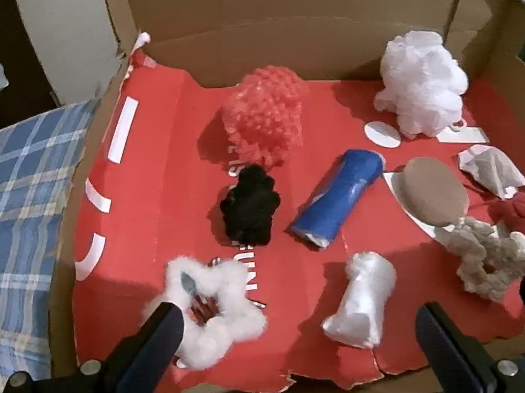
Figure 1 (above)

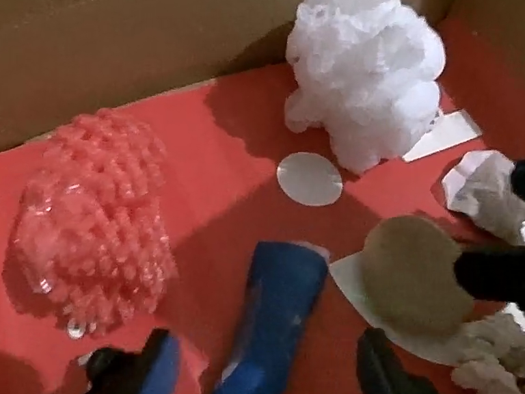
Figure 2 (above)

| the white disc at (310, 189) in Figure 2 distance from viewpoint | 19.4 cm |
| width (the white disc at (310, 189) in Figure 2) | 3.1 cm |
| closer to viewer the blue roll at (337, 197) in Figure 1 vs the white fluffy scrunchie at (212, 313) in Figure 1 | the white fluffy scrunchie |
